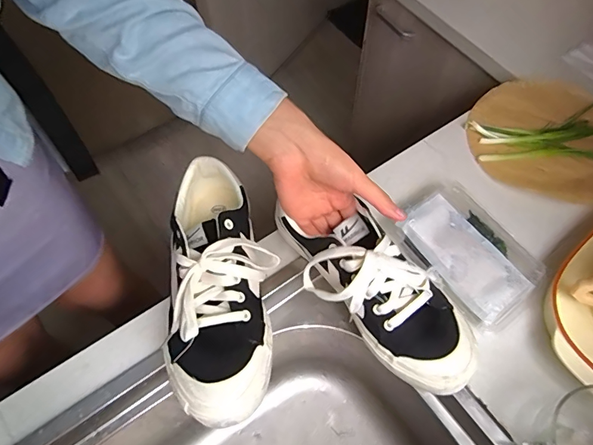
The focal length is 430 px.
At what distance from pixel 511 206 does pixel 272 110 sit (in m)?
0.352

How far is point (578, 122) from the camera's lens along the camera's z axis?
0.610 m

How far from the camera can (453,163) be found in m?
0.580

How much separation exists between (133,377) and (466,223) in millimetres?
408

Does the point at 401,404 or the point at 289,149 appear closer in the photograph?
the point at 289,149

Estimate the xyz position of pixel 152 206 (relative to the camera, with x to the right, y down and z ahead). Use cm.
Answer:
(-50.3, -5.5, 158.4)

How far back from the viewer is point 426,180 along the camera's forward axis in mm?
560

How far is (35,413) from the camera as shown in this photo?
43.7 cm

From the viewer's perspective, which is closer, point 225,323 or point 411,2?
point 225,323

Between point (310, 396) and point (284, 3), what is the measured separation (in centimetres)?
194.0

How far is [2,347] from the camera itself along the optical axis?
0.683m

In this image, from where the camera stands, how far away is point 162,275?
1.381 meters

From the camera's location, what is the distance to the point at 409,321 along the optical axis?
1.366 feet

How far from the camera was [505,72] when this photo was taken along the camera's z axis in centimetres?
68.7

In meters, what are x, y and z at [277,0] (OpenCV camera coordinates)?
(-0.080, -1.037, 2.030)

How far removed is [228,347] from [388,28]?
2.496ft

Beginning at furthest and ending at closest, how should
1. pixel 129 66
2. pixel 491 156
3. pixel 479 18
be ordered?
pixel 479 18 > pixel 491 156 > pixel 129 66

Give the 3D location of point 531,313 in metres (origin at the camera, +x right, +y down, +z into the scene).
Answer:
(0.268, 0.103, 0.464)

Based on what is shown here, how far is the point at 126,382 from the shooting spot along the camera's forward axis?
440 millimetres

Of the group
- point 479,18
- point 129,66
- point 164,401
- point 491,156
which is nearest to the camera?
point 129,66

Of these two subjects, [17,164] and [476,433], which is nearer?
[476,433]

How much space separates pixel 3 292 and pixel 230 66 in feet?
1.421

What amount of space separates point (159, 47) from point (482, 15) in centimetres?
64.8
